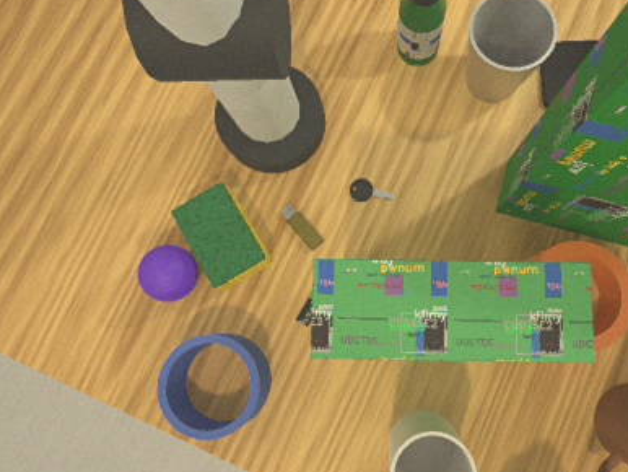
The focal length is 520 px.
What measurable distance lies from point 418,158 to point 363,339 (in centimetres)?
28.6

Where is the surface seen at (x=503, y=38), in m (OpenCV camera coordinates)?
(0.191, -0.199, 0.508)

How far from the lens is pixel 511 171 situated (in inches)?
18.75

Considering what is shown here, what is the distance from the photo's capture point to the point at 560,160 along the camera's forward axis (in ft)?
1.111

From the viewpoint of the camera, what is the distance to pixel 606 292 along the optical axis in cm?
46.9

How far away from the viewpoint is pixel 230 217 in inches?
20.00

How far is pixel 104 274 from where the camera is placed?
1.824 feet

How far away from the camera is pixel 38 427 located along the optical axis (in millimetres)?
1191

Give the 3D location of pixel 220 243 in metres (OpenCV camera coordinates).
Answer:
(-0.086, 0.007, 0.505)

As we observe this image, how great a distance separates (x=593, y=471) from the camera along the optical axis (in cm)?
46.0

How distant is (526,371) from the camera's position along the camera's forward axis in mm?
483

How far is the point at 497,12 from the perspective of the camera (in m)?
0.475

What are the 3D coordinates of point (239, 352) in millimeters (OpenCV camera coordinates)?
(-65, 104, 476)
